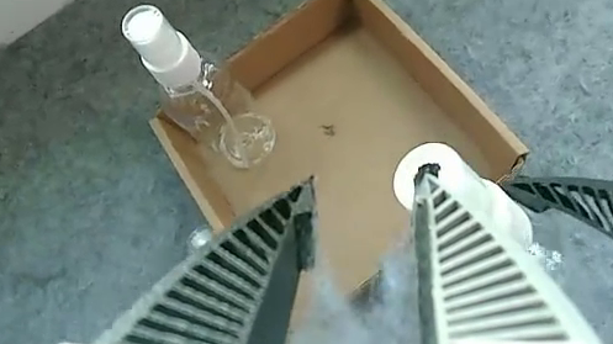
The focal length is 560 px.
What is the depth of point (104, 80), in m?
0.387
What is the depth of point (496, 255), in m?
0.097
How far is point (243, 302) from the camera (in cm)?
9.5
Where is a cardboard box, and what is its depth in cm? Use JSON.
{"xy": [438, 63], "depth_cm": 29.2}
